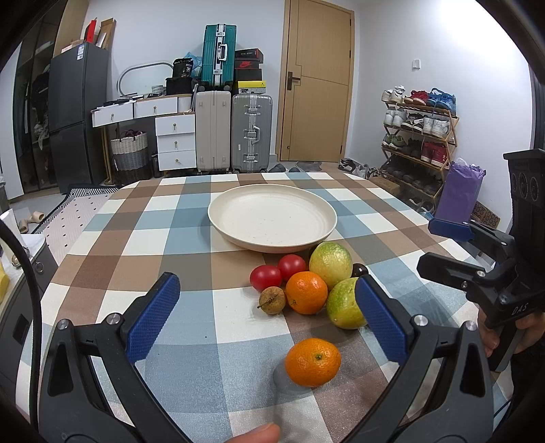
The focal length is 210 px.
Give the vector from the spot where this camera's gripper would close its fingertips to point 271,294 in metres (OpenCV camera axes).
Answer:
(0.005, 0.046, 0.070)

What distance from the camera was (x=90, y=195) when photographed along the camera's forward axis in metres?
1.539

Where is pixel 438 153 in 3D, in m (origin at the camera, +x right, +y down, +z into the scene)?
(1.355, -0.480, 1.189)

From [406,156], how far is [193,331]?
78.51 inches

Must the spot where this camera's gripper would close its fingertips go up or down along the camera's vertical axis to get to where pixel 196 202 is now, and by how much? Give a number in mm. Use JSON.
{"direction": "up", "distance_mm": 60}

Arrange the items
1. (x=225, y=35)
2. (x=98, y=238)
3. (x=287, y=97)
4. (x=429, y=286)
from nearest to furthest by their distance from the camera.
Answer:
(x=429, y=286) → (x=98, y=238) → (x=225, y=35) → (x=287, y=97)

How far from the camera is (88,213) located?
1.270 m

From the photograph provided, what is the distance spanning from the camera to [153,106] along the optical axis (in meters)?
1.449

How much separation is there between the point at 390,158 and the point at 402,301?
2017mm

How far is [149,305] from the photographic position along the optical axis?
0.071 m

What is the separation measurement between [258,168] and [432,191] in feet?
5.325

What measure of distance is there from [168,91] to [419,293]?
7.095 ft

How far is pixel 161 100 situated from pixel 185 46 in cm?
71.0

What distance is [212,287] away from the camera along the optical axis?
23.3 centimetres

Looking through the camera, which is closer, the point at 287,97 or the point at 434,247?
the point at 434,247

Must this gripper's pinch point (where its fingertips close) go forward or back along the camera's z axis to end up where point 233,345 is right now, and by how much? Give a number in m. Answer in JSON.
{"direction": "forward", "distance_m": 0.039}

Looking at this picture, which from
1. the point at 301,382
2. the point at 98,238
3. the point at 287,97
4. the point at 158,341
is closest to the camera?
the point at 301,382

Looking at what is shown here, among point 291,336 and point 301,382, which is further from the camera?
point 291,336

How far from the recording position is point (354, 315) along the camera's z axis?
0.529 ft

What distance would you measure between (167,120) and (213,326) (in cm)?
193.4

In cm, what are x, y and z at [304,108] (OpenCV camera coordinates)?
(46.2, -131.0, 234.6)

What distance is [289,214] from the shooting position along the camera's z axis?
0.388 meters

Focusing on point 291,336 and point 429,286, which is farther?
point 429,286

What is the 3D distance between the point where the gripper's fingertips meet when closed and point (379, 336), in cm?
8.0

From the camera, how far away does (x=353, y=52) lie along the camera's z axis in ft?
6.648

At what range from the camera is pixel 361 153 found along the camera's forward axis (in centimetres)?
249.2

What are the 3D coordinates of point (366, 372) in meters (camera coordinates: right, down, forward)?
(0.094, 0.150, 0.138)
